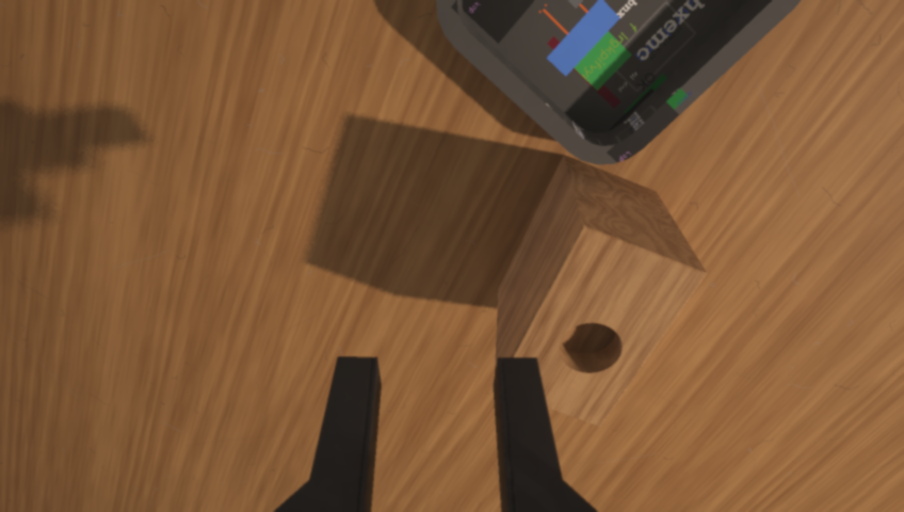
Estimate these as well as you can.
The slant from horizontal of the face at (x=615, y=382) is 0°.
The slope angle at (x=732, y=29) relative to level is 89°.
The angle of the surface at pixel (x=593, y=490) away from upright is 90°.
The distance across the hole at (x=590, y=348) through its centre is 2 cm.
